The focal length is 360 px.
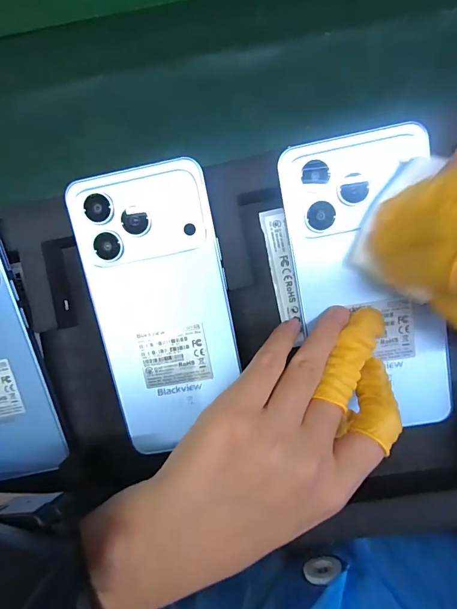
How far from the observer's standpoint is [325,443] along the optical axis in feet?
0.500

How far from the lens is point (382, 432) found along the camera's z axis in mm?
154

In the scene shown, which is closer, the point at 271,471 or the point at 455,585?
the point at 271,471

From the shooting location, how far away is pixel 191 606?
0.205m

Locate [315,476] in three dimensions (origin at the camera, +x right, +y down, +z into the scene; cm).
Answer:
(3.5, 6.8, 14.3)

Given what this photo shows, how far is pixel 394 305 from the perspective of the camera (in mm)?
195

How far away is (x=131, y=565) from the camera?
0.142 m

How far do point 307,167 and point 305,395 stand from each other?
112 millimetres

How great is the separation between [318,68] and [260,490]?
0.269 m

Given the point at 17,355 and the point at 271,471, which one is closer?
the point at 271,471

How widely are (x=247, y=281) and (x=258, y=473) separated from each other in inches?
4.00

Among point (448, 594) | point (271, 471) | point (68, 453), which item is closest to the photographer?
point (271, 471)

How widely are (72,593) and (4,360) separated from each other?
0.139m

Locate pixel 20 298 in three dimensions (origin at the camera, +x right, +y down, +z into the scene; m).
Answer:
(-0.122, -0.003, 0.210)

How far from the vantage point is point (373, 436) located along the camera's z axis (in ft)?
0.502

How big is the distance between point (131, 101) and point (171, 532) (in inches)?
10.88

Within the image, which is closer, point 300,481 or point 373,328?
point 300,481

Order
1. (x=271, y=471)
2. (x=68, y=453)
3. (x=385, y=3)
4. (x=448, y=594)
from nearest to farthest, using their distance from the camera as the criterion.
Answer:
(x=271, y=471), (x=448, y=594), (x=68, y=453), (x=385, y=3)

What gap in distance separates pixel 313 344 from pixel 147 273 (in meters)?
0.097

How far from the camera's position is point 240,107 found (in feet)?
0.856

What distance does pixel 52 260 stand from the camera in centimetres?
21.3

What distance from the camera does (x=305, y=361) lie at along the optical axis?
0.170 meters

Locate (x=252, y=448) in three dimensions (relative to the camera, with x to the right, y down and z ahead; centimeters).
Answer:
(0.9, 5.7, 14.2)
